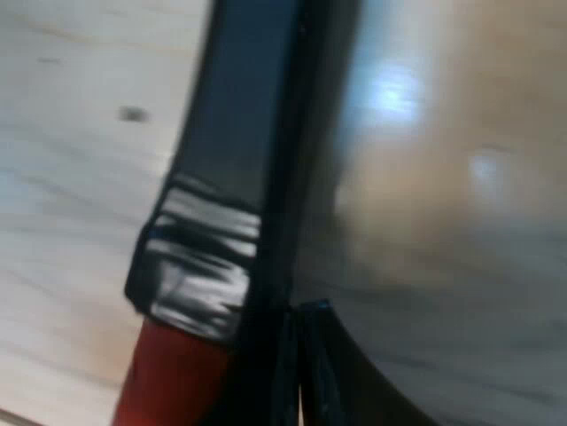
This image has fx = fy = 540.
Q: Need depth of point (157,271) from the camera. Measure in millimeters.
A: 110
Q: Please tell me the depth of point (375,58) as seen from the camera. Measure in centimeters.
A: 10
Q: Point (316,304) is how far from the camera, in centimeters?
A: 11
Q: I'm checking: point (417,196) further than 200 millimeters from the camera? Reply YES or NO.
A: NO.
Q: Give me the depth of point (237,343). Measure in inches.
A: 4
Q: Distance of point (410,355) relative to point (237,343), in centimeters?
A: 3
